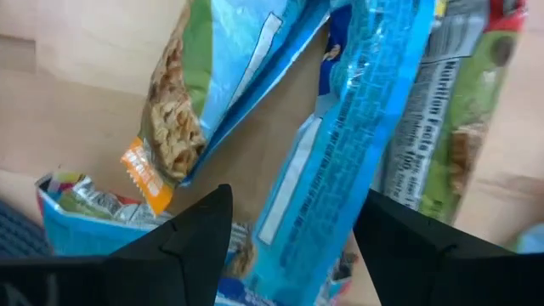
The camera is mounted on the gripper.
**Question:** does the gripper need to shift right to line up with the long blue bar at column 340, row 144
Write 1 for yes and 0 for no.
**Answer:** 1

